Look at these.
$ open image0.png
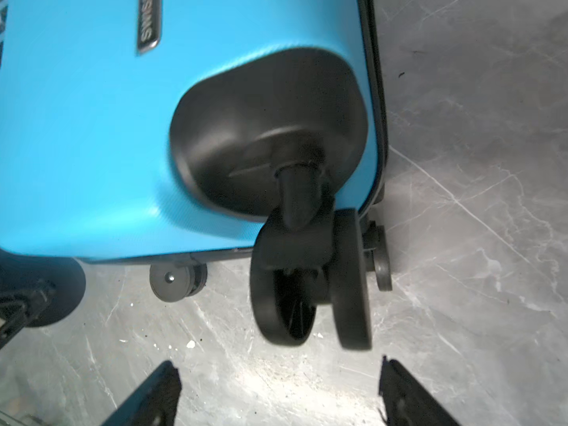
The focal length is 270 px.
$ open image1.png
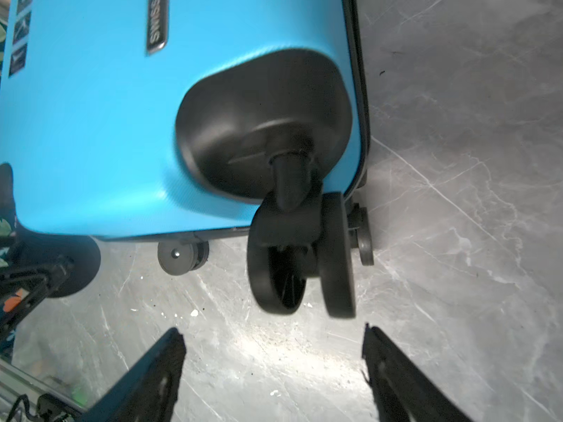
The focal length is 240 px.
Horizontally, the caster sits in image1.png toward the left.
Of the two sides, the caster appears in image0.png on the left.
